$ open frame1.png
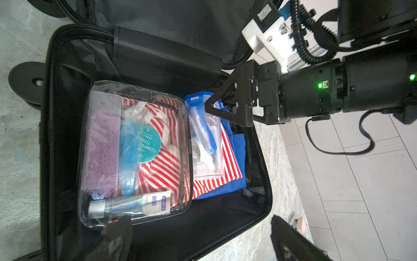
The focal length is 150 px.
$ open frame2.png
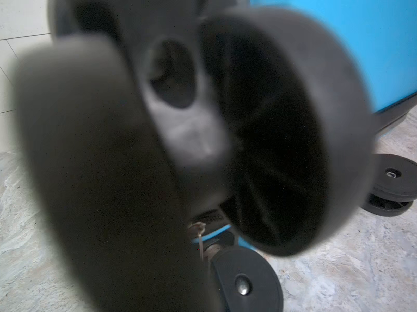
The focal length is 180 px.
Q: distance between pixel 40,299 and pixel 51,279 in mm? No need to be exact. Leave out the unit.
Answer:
18
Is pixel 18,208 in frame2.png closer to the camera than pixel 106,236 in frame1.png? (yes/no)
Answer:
no
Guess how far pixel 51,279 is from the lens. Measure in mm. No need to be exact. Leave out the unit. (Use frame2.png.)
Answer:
172
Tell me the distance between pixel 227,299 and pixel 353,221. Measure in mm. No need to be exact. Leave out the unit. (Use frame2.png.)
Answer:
190
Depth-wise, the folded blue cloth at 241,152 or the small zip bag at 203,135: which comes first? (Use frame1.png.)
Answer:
small zip bag
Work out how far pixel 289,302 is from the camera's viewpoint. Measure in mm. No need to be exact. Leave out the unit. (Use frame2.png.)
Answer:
148
